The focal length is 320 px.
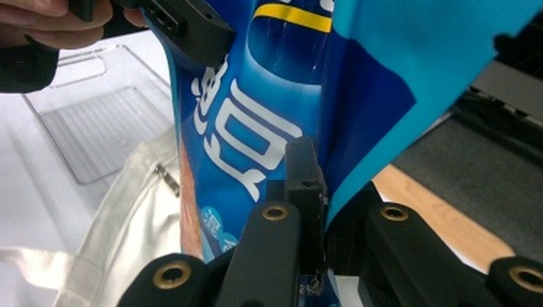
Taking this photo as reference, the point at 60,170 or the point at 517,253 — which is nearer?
the point at 60,170

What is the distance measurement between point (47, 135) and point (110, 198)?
276 millimetres

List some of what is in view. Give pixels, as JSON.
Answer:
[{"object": "blue film", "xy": [267, 142]}]

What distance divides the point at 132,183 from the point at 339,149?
0.252 meters

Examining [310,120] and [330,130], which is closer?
[330,130]

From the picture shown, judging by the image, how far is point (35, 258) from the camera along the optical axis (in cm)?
21.7

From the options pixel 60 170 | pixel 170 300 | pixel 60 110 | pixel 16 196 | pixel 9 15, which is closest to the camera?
pixel 170 300

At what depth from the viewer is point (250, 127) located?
141mm

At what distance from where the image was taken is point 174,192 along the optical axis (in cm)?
30.8

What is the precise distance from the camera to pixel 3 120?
1.547 ft

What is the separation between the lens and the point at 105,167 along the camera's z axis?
42.7 cm

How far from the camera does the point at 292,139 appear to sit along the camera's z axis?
129mm

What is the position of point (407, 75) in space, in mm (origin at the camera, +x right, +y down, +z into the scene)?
(26, -15, 58)

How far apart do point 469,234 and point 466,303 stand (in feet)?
1.498

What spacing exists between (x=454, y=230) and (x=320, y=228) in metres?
0.434

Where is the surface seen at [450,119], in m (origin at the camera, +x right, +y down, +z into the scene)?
(0.991, -0.190, 1.710)

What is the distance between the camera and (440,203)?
46.1cm

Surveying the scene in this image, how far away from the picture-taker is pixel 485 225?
1.206 m
